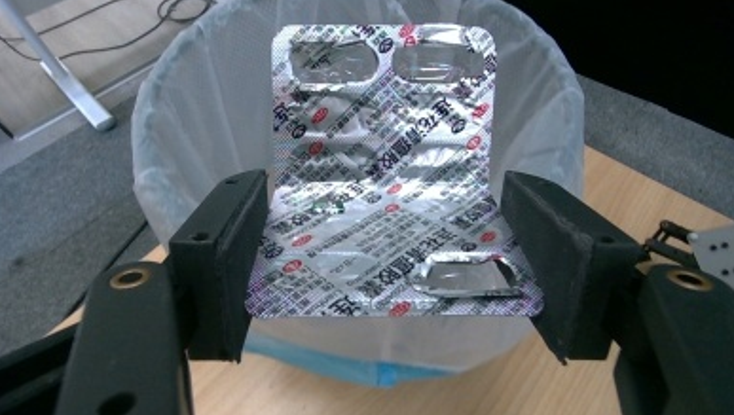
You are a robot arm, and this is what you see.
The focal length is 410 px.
The silver blister pack at pixel 387,169 sits 0.132 metres from the camera.
From the look of it, the spot at pixel 251,194 is 0.096 metres from the camera.
In this image, the depth of the spot at pixel 581,323 is roughly 0.081 metres.
In this image, the depth of the spot at pixel 110,313 is roughly 0.063 metres.
